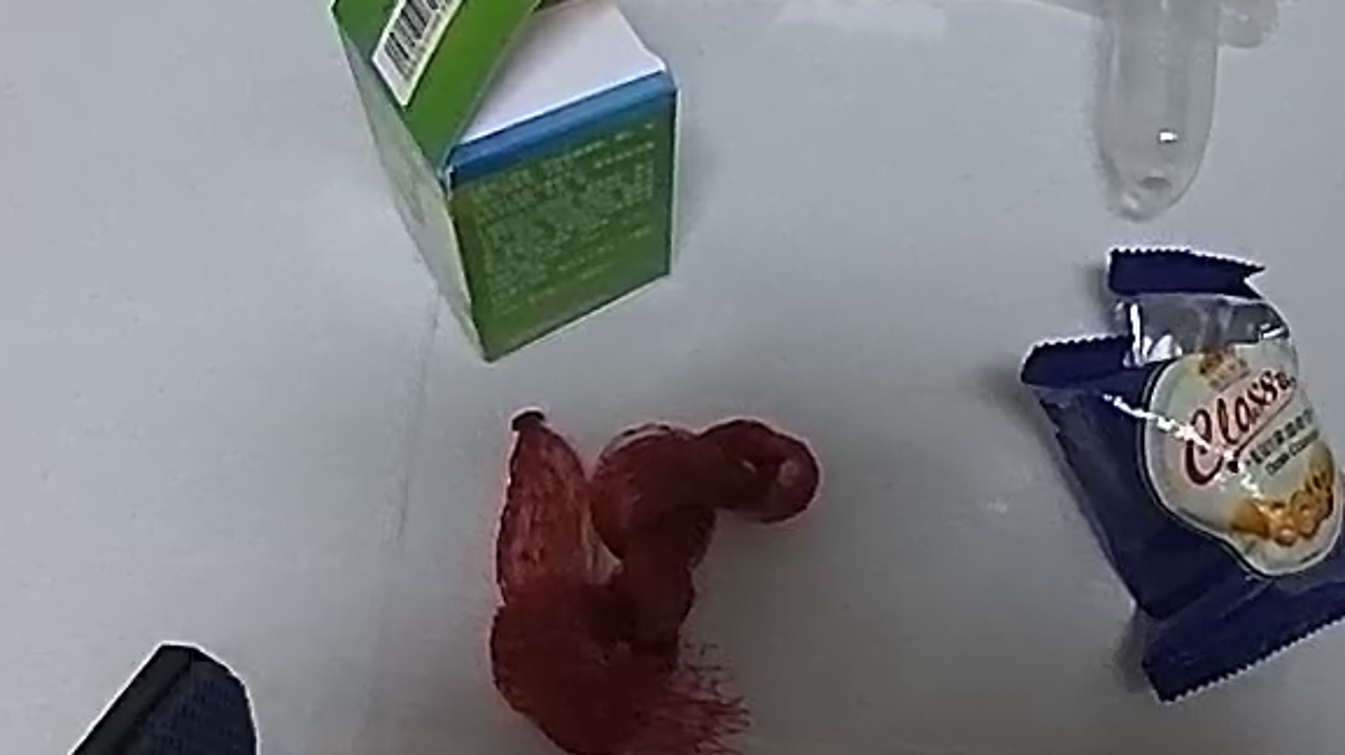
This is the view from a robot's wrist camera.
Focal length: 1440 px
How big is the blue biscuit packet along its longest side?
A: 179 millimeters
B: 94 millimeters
B
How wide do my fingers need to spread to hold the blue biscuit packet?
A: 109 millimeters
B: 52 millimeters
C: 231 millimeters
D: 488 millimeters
B
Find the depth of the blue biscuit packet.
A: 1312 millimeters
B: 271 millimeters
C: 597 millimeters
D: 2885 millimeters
B
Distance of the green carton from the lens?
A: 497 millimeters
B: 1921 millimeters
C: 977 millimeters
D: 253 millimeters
D
